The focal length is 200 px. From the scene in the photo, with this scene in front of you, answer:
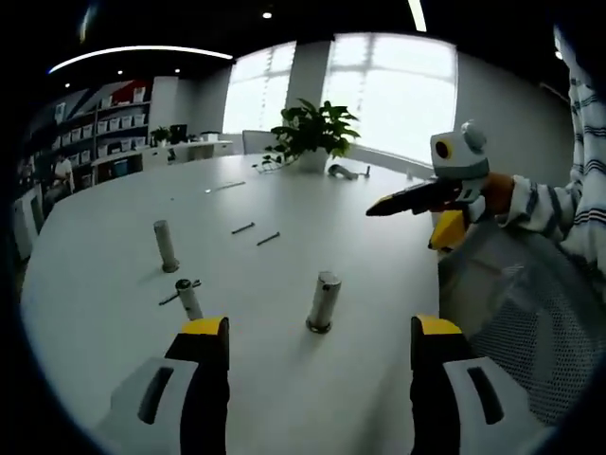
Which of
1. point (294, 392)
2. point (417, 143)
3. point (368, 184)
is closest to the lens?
point (294, 392)

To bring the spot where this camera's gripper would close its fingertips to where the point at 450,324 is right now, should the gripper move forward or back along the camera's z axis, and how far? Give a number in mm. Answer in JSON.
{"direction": "back", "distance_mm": 31}

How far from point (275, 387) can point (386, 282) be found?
0.20 metres

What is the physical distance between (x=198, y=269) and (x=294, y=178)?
0.57m

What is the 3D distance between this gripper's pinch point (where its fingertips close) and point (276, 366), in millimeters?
68

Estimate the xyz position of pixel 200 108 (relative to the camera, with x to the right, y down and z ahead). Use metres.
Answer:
(-2.910, -3.099, 3.682)

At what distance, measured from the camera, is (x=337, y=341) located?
6.68 inches

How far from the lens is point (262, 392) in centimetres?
11.2

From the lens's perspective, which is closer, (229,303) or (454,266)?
(229,303)

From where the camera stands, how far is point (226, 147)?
2.83m

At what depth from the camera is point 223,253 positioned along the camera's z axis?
0.862 ft

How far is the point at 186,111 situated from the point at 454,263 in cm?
588.6

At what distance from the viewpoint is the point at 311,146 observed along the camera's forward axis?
31.62 inches

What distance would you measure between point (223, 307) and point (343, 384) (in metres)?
0.14

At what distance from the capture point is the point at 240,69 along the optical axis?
286.2cm

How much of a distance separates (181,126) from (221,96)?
136.6 cm

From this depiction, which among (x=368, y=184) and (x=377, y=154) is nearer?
(x=368, y=184)

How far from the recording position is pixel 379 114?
2.10m

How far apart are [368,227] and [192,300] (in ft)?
1.21

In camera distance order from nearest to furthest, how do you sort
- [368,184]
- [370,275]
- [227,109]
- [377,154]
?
[370,275] → [368,184] → [377,154] → [227,109]

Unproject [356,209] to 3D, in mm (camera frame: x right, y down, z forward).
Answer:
(104, -59, 514)

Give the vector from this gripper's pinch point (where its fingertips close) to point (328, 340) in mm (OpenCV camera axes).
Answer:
(7, 44, 54)

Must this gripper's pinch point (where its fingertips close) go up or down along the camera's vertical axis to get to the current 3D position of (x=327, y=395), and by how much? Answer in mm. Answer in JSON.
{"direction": "down", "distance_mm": 69}

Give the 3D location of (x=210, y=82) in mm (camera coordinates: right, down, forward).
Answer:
(-2534, -3577, 3294)

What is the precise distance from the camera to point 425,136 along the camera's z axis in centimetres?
193.6

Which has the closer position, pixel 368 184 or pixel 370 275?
pixel 370 275

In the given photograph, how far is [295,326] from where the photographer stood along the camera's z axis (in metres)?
0.18
